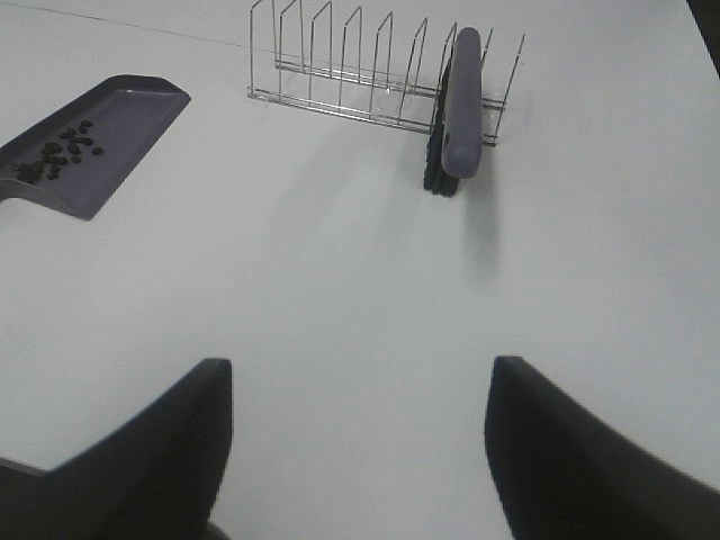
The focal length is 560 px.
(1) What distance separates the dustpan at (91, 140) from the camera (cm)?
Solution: 58.9
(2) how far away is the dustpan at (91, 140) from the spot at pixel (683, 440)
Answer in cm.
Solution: 59.4
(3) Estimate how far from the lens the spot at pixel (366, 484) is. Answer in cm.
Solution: 36.3
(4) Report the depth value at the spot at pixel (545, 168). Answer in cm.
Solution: 61.1
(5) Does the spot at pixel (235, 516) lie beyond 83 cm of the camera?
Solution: Nope.
